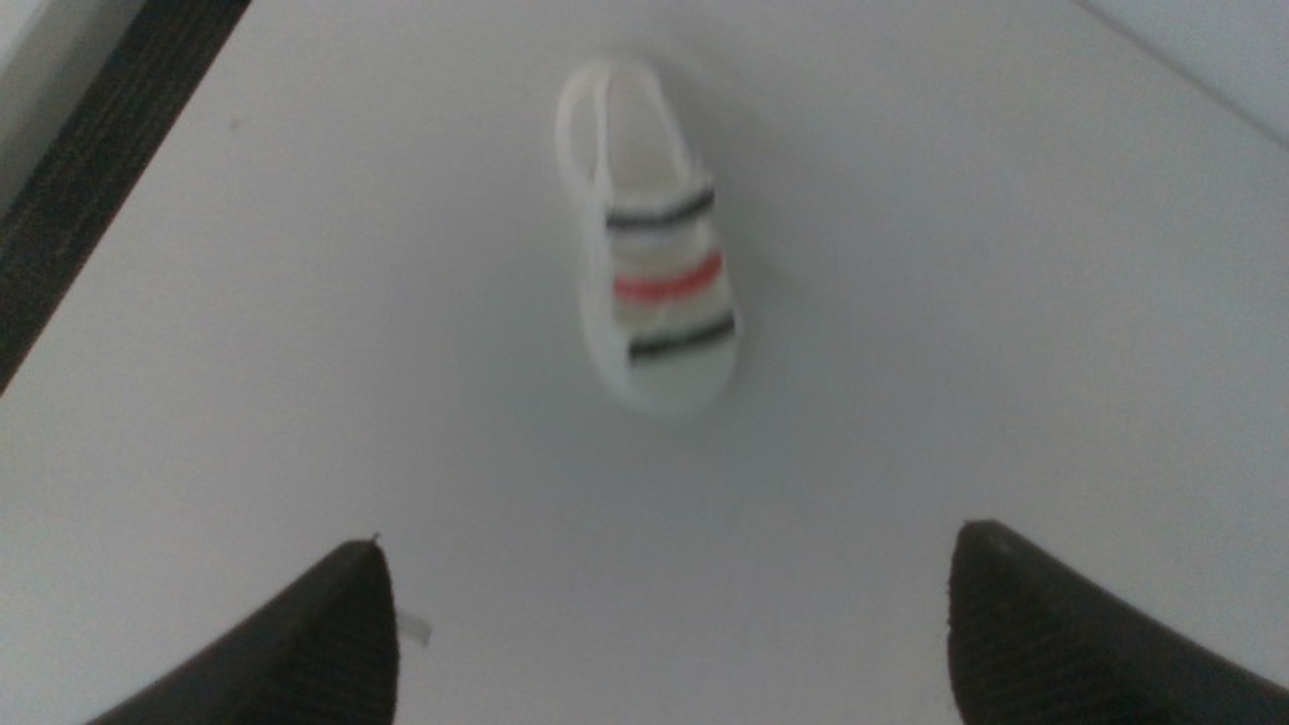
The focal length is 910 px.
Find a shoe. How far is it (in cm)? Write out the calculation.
Position in the image: (649, 240)
Opposite edges: (622, 59), (673, 416)
Size in pixels = √((673 − 622)² + (416 − 59)²) = 361 px
Physical size ≈ 13.8 cm
Distance from the camera = focal length × physical size / size in pixels = 910 × 13.8 / 361 = 34.8 cm
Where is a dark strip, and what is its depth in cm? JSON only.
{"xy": [101, 139], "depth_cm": 32.5}
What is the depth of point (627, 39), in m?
0.354
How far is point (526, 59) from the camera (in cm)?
34.6
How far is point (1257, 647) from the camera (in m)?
0.403
